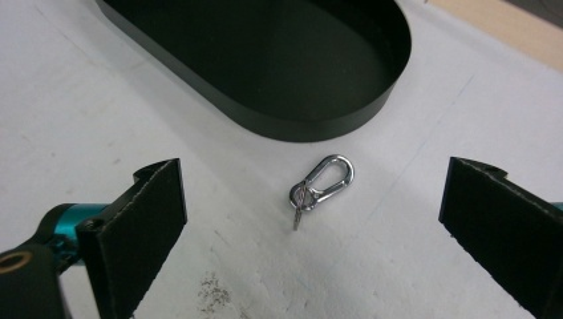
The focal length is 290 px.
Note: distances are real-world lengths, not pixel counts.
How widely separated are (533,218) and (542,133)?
7.40 inches

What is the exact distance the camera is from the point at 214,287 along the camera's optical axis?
0.160 metres

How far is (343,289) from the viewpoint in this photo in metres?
0.160

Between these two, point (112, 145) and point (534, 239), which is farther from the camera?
point (112, 145)

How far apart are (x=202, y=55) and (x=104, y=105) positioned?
8.2 centimetres

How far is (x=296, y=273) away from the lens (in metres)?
0.163

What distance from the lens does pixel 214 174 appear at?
0.187 metres

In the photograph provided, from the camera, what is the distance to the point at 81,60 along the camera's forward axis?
8.87 inches

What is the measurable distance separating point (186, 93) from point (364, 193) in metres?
0.145

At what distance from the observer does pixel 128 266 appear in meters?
0.067

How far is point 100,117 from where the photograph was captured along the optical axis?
8.04 inches

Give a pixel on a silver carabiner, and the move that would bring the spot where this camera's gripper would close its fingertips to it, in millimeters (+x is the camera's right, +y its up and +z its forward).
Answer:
[321,184], offset (17, -9, 72)

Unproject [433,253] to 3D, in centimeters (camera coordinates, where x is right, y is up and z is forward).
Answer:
(8.9, -5.5, 16.7)

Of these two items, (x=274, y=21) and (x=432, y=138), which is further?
(x=274, y=21)

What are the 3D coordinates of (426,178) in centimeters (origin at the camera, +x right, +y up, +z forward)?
(9.5, -1.3, 18.8)

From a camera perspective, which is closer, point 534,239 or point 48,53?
point 534,239

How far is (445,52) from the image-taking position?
234 millimetres

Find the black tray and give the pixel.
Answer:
(312, 120)
